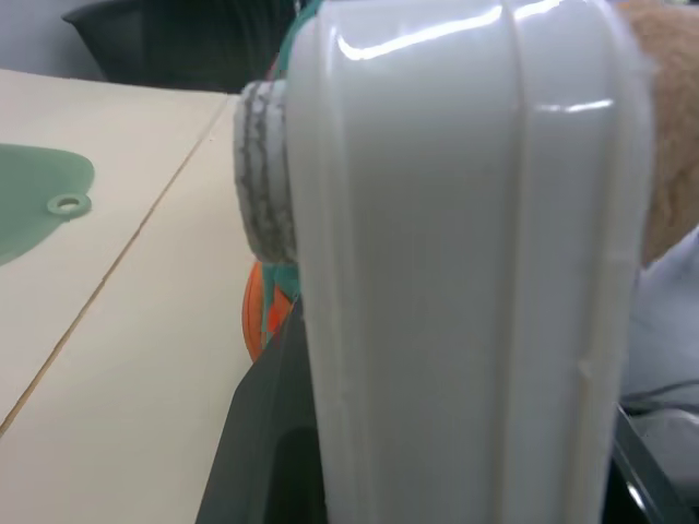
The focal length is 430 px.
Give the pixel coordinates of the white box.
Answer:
[459, 273]

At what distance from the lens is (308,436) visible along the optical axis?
2.28 inches

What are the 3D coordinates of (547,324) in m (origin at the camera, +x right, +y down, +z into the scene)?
(0.024, 0.007, 0.051)

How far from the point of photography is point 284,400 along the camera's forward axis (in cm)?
6.0

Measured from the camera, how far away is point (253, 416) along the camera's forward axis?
0.196ft

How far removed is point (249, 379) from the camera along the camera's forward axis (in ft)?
0.22

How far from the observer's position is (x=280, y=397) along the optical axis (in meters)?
0.06

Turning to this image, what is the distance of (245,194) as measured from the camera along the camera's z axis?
0.06 meters

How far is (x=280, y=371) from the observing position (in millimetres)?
63

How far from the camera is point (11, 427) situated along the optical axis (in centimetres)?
25.9
